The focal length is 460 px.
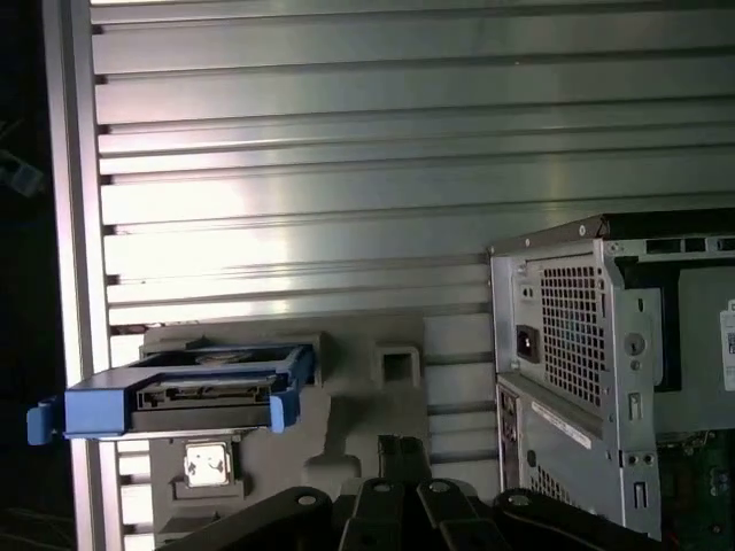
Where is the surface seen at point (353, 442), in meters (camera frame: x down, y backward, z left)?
(0.126, -0.354, 0.011)

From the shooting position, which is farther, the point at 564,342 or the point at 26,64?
the point at 26,64

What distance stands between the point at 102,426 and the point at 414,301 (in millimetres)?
230

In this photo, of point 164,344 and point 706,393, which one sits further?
point 164,344

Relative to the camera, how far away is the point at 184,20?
358mm

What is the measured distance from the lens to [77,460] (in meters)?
0.355

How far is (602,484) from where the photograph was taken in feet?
0.676

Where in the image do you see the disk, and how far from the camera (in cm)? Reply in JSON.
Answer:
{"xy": [190, 394], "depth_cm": 20.6}

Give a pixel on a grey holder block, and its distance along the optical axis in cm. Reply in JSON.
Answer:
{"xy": [355, 420], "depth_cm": 35.4}

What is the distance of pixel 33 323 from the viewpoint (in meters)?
1.151

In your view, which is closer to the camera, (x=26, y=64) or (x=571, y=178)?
(x=571, y=178)

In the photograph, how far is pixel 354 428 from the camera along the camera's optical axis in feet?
1.162

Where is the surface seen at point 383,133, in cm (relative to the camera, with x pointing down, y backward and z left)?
(-11.8, -36.2, -1.2)

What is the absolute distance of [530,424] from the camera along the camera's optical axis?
11.45 inches

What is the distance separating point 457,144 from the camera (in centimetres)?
36.4

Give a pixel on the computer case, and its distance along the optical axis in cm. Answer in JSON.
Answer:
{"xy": [586, 367], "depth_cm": 24.3}

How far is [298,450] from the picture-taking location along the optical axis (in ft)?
1.151

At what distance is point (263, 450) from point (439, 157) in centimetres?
26.8

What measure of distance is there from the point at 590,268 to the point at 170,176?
308 millimetres

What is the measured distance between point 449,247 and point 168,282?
0.225 m
